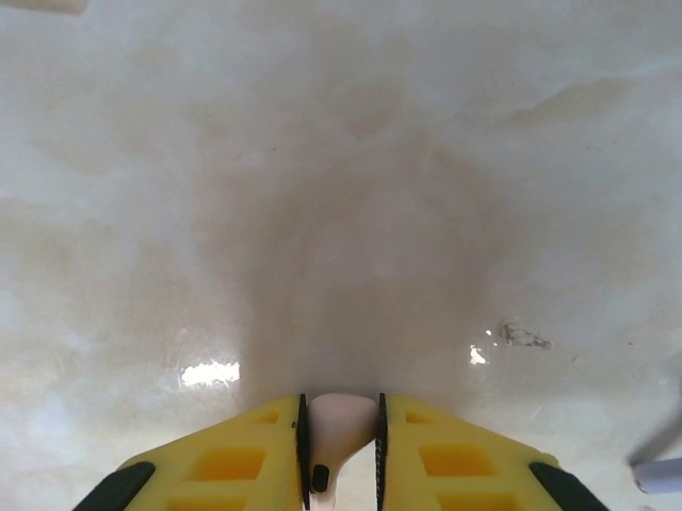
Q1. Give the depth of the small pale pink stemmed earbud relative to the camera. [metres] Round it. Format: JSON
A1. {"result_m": 0.09}

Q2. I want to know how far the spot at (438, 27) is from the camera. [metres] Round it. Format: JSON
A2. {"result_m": 0.07}

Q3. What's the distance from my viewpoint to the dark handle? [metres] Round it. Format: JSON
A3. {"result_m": null}

